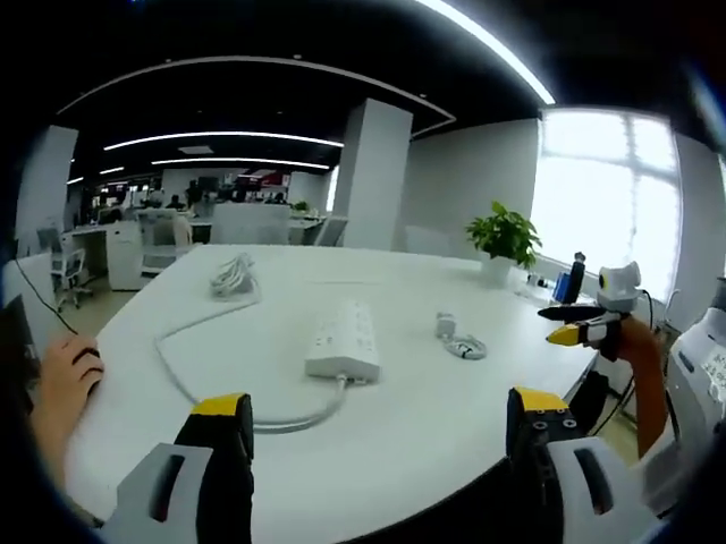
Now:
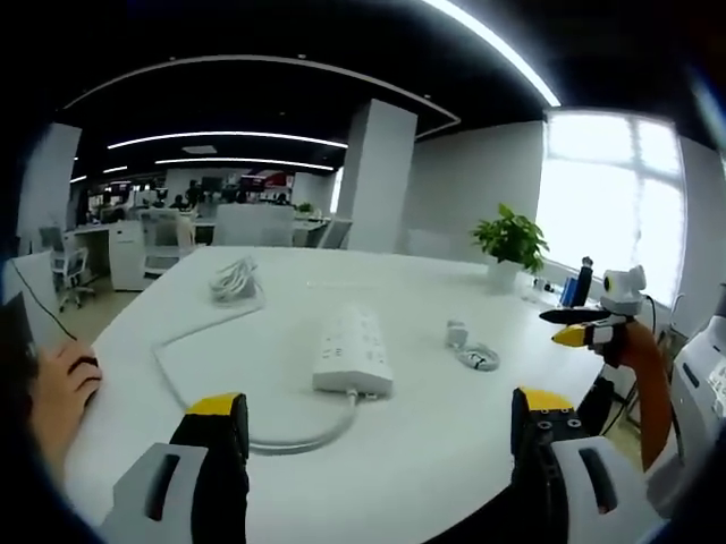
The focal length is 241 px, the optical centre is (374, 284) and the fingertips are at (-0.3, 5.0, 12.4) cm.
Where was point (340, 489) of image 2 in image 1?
[328, 466]
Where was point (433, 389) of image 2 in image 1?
[421, 375]
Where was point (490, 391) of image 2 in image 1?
[477, 379]
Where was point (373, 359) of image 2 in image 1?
[363, 347]
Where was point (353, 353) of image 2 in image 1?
[343, 341]
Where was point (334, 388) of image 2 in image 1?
[324, 373]
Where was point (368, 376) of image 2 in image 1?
[357, 362]
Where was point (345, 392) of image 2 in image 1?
[335, 377]
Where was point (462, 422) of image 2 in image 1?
[448, 406]
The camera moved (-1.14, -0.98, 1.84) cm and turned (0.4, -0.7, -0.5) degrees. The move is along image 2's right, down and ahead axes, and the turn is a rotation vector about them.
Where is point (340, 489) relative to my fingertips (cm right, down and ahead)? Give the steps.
Match in image 1: (328, 466)
Lens distortion: too large to triangulate
Depth ≈ 14.1 cm
Right of the camera ≈ -2.7 cm
Down from the camera ≈ 16.5 cm
From the fingertips = (right, down, depth) − fingertips = (-2.7, 16.5, 14.1) − (-0.3, 5.0, 12.4) = (-2.4, 11.5, 1.7) cm
Between the fingers? no
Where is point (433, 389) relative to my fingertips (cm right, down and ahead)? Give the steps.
Match in image 1: (421, 375)
Lens distortion: too large to triangulate
Depth ≈ 29.0 cm
Right of the camera ≈ 7.9 cm
Down from the camera ≈ 13.8 cm
From the fingertips = (right, down, depth) − fingertips = (7.9, 13.8, 29.0) − (-0.3, 5.0, 12.4) = (8.2, 8.8, 16.6) cm
Between the fingers? no
